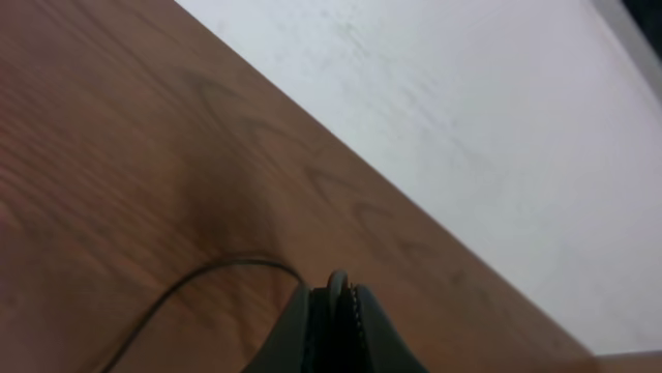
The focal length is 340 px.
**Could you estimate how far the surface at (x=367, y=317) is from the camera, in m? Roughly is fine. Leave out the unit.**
0.07

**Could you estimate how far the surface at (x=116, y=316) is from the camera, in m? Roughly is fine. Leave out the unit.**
0.28

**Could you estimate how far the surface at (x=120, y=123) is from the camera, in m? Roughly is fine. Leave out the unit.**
0.35

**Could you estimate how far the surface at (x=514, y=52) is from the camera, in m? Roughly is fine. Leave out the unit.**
0.41

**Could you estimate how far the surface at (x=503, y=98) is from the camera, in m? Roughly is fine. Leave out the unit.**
0.45

